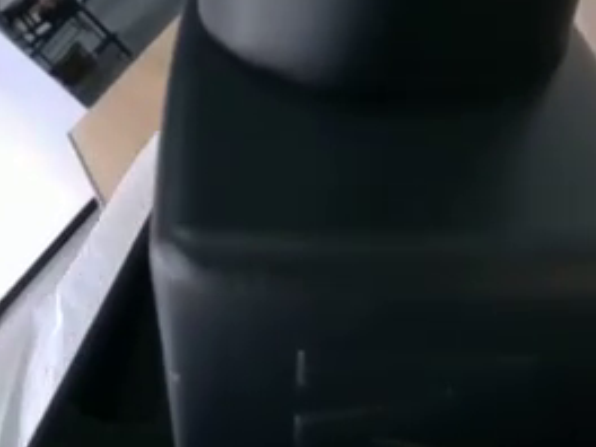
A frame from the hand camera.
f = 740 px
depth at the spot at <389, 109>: 2.4 inches
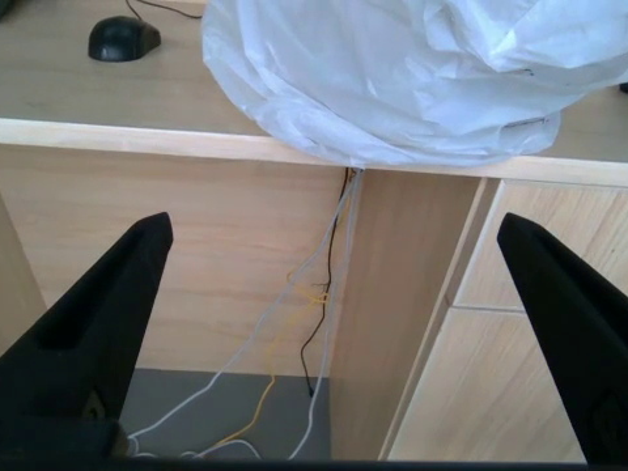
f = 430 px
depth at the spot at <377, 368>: 24.5 inches
